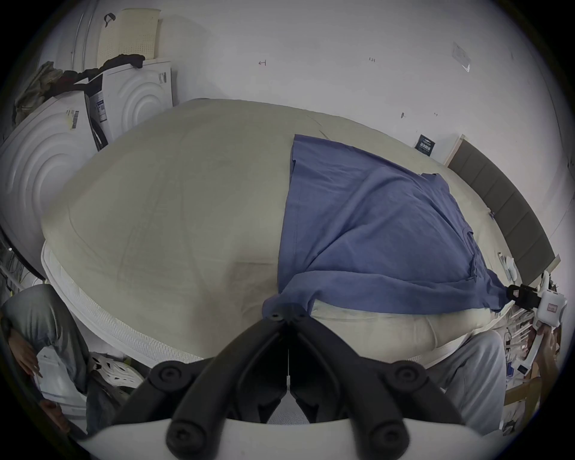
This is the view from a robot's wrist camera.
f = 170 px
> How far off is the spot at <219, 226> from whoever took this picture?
212 mm
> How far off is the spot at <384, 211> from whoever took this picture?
285 mm
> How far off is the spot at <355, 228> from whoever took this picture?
239 mm
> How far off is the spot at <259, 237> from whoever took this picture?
213 mm
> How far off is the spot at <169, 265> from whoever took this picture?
165 mm
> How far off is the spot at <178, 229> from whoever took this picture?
197 mm
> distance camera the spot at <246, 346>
63 mm
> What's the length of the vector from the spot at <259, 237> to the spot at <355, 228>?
137 mm
